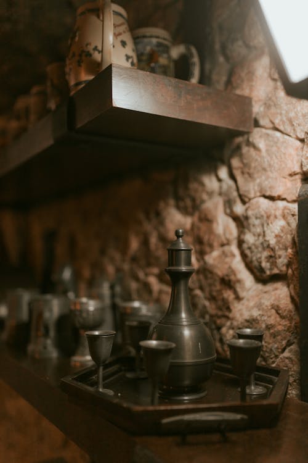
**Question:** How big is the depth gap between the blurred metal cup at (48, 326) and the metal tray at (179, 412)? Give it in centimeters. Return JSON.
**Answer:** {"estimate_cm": 45.0}

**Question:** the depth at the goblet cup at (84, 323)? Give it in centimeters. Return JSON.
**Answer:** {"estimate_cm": 114.9}

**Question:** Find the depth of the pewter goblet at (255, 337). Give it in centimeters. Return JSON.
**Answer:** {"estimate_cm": 93.5}

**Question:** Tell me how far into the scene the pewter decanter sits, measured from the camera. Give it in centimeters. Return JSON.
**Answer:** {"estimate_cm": 89.9}

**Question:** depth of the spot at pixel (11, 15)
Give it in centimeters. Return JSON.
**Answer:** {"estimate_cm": 113.7}

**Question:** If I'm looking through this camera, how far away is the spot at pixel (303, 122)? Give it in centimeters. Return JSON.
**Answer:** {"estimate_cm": 98.9}

